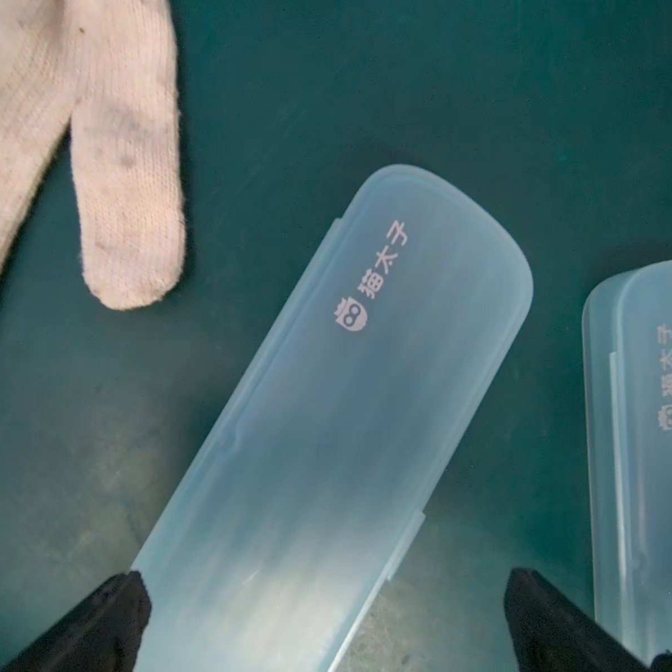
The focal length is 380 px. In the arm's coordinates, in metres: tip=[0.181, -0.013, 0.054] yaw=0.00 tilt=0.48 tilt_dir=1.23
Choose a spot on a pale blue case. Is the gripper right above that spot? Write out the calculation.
Pale blue case: pixel (279, 540)
Where the gripper would land: (313, 515)
Offset right in the picture ≈ -0.011 m
Offset up in the picture ≈ -0.007 m
Picture right, in the arm's axes = (cos(yaw), sin(yaw)) = (cos(0.00), sin(0.00)) = (1.000, 0.000)
Picture up, in the arm's axes = (-sin(yaw), cos(yaw)) = (0.000, 1.000)
Move = offset right × picture right + offset up × picture up = -0.011 × (1.000, 0.000) + (-0.007) × (0.000, 1.000) = (-0.011, -0.007) m
New position = tip + move = (0.181, -0.013) + (-0.011, -0.007) = (0.170, -0.020) m
Length of the move = √((-0.011)² + (-0.007)²) = 0.013 m
Lined up (within 0.02 m)? 0.013 < 0.02, so yes
